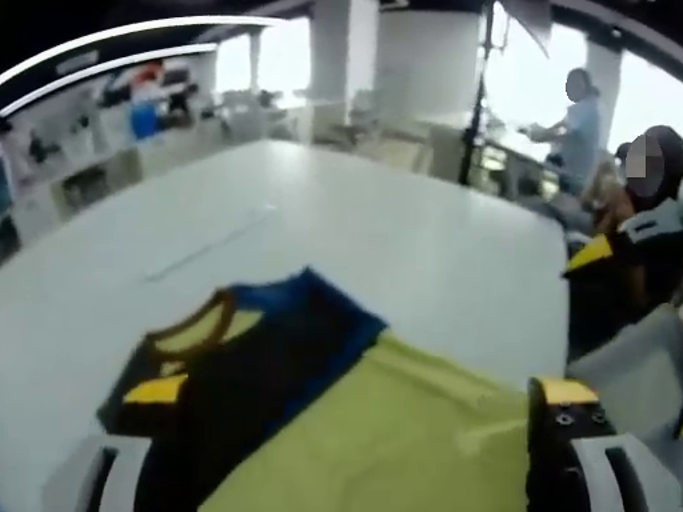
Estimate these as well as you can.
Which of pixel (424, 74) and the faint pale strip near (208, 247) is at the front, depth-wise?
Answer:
faint pale strip near (208, 247)
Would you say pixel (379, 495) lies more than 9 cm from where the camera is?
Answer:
yep
